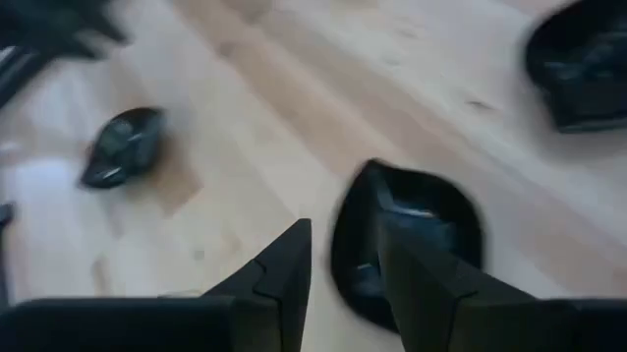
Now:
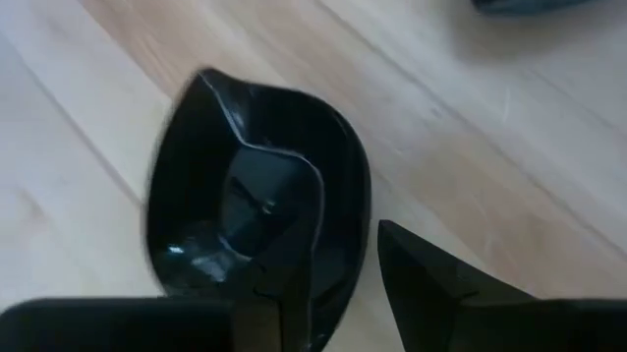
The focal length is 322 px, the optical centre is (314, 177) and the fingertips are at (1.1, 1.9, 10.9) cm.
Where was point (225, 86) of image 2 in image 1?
[378, 170]
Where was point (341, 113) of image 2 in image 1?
[461, 192]
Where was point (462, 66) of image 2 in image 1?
[546, 163]
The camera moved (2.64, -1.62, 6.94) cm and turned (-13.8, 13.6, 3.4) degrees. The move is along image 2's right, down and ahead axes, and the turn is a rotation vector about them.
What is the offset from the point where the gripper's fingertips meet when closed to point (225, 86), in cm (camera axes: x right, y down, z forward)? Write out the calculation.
Same point in image 1: (378, 170)
Lens distortion: small
Without the rotation = (378, 170) rotated by (13.8, -13.6, -3.4) degrees = (298, 89)
Disparity in x = 298 − 225 = 73 px
Pixels from centre = 298 − 314 = -16 px
Depth = (focal length × move right − pixels from centre × move ahead) / disparity = (322 × 2.64 − (-16) × 6.94) / 73 = (850.08 − (-111.04)) / 73 = 961.12 / 73 = 13.2 cm
Right of the camera = (x − centre x) × depth / focal length = (225 − 314) × 13.2 / 322 = -3.6 cm
Down from the camera = (y − centre y) × depth / focal length = (86 − 177) × 13.2 / 322 = -3.7 cm
From the fingertips = (right, down, depth) − fingertips = (-3.6, -3.7, 13.2) − (1.1, 1.9, 10.9) = (-4.7, -5.6, 2.3) cm
Between the fingers? no
